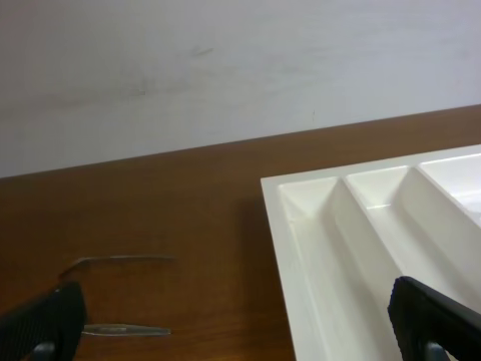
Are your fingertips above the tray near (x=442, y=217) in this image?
No.
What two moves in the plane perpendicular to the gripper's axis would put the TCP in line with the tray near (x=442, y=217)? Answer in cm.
It's 19.7 cm right and 9.7 cm down.
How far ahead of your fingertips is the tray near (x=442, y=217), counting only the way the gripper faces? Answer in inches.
It's 7.7 in.
